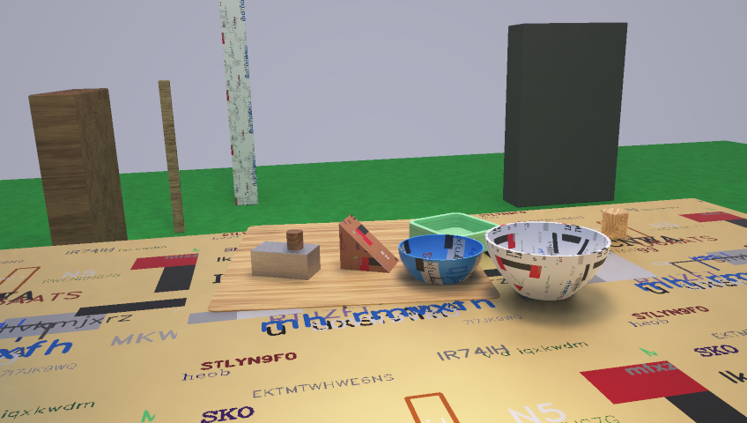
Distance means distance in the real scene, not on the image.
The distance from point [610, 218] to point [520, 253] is 269mm.
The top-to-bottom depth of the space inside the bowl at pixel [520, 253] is 48mm.
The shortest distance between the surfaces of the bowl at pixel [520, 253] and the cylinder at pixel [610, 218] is 155mm.
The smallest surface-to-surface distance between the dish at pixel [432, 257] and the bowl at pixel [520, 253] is 11mm.
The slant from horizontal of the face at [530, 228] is 79°.
